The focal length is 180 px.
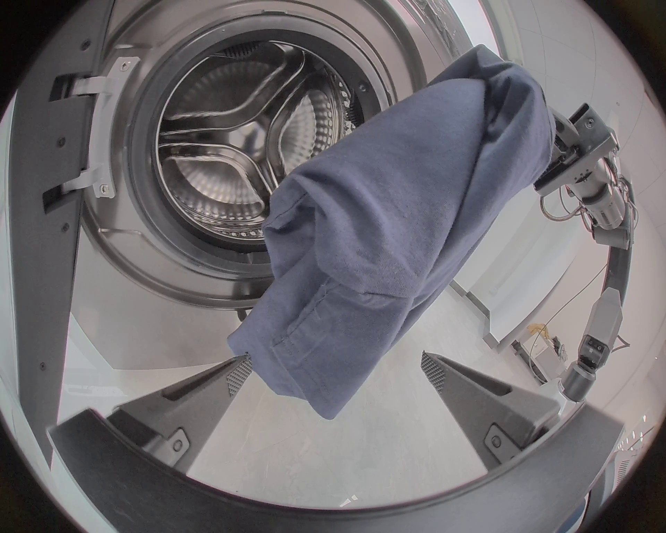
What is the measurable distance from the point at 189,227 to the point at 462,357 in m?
1.407

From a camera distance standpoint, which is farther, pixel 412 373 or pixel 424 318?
pixel 424 318

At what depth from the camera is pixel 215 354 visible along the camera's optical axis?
0.333m

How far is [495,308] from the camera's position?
1.783 metres

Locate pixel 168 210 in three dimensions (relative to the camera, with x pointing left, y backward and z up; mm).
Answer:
(206, -173, 71)

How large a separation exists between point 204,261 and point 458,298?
2396mm

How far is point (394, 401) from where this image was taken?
505mm

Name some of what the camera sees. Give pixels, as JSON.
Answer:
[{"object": "garment", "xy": [403, 208]}]

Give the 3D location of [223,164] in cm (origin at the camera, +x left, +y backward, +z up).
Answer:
(26.3, -35.9, 24.6)

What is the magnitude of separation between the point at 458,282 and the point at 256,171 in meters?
2.552

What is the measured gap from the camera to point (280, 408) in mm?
361

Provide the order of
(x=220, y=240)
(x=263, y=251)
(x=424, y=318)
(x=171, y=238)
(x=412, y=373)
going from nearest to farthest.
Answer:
(x=171, y=238), (x=220, y=240), (x=263, y=251), (x=412, y=373), (x=424, y=318)

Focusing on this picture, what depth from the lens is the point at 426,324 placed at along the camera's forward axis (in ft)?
3.392

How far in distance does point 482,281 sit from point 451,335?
1.498 meters

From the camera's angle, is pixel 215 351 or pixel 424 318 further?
pixel 424 318

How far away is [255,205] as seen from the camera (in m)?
0.478

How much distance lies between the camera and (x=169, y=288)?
0.621 feet

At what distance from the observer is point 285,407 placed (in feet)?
1.209
